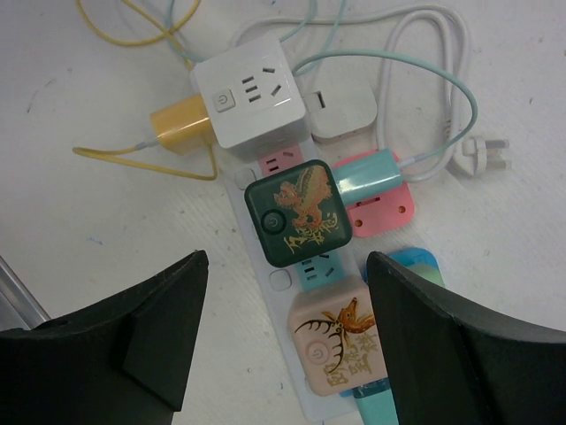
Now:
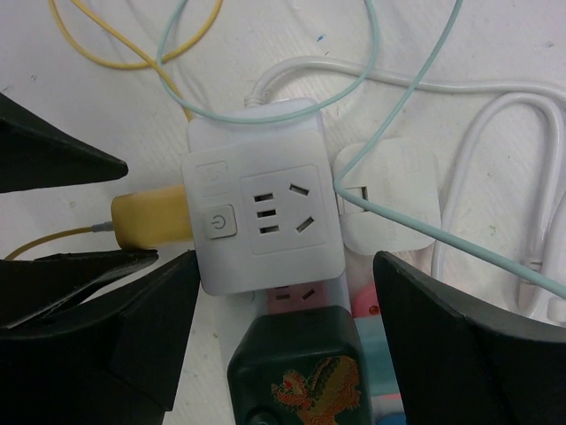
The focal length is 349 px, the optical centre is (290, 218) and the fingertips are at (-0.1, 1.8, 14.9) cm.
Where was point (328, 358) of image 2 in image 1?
[306, 168]
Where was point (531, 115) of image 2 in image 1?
[428, 26]
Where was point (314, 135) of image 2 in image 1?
[273, 38]
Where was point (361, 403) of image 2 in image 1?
[332, 193]
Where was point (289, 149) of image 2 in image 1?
[258, 47]
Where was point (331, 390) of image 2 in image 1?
[312, 189]
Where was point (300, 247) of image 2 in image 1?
[275, 104]
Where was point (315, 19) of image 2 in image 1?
out of view
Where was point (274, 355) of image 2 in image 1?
[272, 177]
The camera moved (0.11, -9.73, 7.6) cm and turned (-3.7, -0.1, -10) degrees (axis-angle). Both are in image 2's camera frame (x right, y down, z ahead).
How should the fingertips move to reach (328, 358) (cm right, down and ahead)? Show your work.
In image 1: (306, 168)
Lens distortion: small
With the camera's turn undone = (306, 168) rotated by (3.7, 0.1, 10) degrees = (317, 149)
Parallax in y = 149 - 358 = -209 px
Pixels from centre = 149 - 218 = -69 px
Depth = (focal length * move down - pixels from centre * move ahead) / parallax = (349 * (-9.73) - (-69) * 7.6) / (-209) = (-3395.77 - (-524.4)) / (-209) = -2871.37 / (-209) = 13.7 cm
Right of the camera = (x - centre x) * depth / focal length = (328 - 290) * 13.7 / 349 = 1.5 cm
Down from the camera = (y - centre y) * depth / focal length = (358 - 218) * 13.7 / 349 = 5.5 cm
From the fingertips = (right, down, depth) - fingertips = (1.5, 5.5, 13.7) - (-0.1, 1.8, 14.9) = (1.6, 3.7, -1.2) cm
Between the fingers? maybe
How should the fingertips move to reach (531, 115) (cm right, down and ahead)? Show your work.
In image 1: (428, 26)
Lens distortion: small
With the camera's turn undone = (428, 26) rotated by (3.7, 0.1, 10) degrees = (468, 24)
Parallax in y = 24 - 115 = -91 px
Pixels from centre = 24 - 218 = -194 px
Depth = (focal length * move down - pixels from centre * move ahead) / parallax = (349 * (-9.73) - (-194) * 7.6) / (-91) = (-3395.77 - (-1474.4)) / (-91) = -1921.37 / (-91) = 21.1 cm
Right of the camera ≈ 14.8 cm
Down from the camera ≈ -6.3 cm
From the fingertips = (right, down, depth) - fingertips = (14.8, -6.3, 21.1) - (-0.1, 1.8, 14.9) = (14.9, -8.1, 6.2) cm
Between the fingers? no
